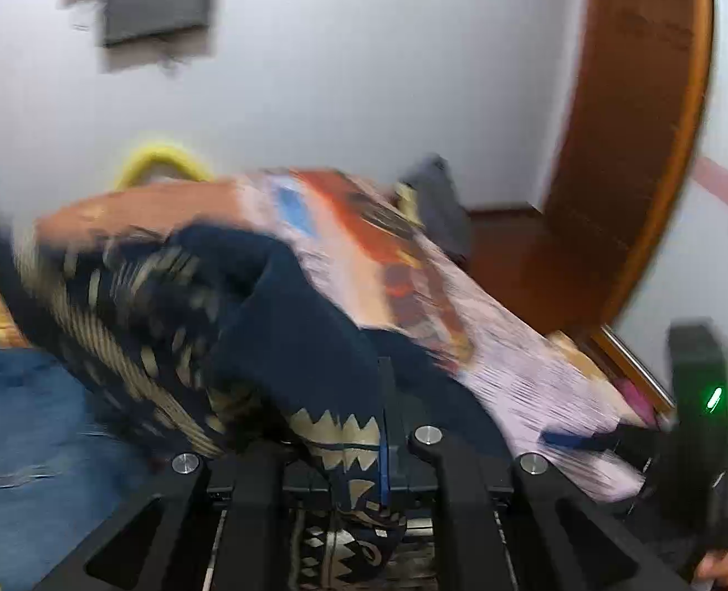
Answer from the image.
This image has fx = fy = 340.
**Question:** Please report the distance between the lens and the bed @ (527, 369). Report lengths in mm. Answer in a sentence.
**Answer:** Relative to the camera, the bed @ (527, 369) sits at a depth of 364 mm.

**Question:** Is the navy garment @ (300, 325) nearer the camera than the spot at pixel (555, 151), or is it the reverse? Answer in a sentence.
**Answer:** From the camera's viewpoint, the closer of the navy garment @ (300, 325) and the spot at pixel (555, 151) is the navy garment @ (300, 325).

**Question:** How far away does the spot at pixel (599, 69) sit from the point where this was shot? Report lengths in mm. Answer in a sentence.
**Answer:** From where the picture was taken, the spot at pixel (599, 69) is about 1208 mm away.

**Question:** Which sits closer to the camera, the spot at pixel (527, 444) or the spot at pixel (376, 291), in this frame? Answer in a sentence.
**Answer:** For the spot at pixel (527, 444) versus the spot at pixel (376, 291), closer to the camera is the spot at pixel (527, 444).

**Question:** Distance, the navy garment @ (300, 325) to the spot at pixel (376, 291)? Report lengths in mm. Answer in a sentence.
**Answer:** A straight line from the navy garment @ (300, 325) to the spot at pixel (376, 291) would be 397 mm long.

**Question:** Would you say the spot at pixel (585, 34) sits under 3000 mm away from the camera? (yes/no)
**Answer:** Yes

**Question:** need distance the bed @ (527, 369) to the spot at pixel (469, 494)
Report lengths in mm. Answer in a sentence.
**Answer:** The bed @ (527, 369) and the spot at pixel (469, 494) are 352 mm apart.

